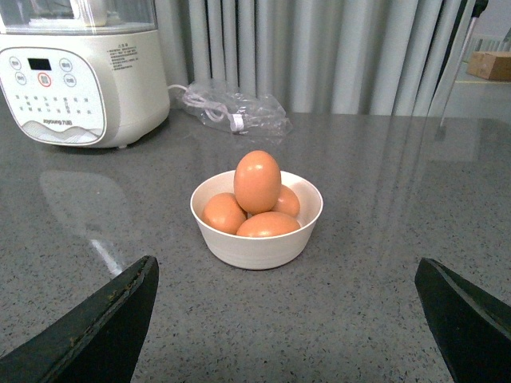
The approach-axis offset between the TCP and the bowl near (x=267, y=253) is 12 cm.
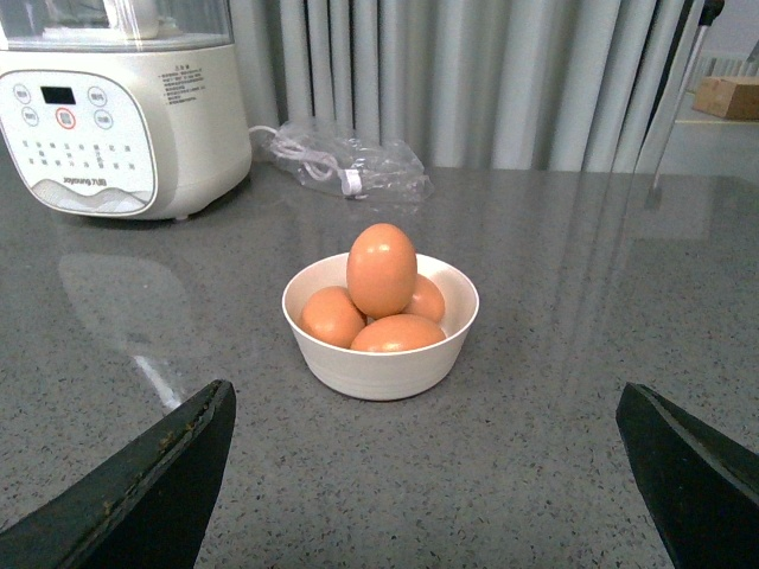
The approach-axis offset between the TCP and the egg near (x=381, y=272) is 16 cm.
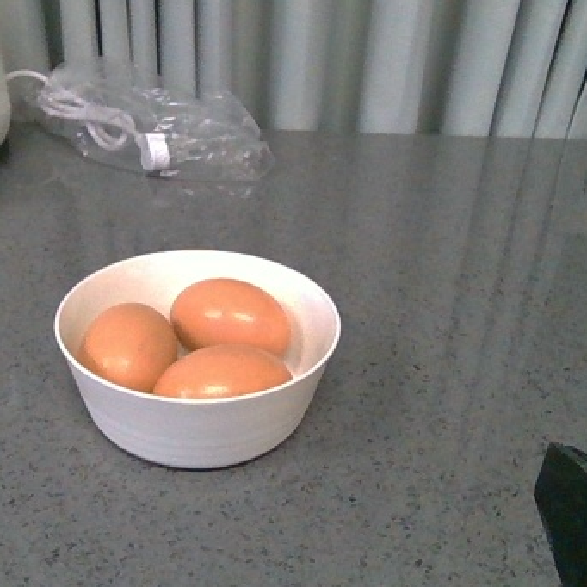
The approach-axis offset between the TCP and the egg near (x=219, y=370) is 13 cm.
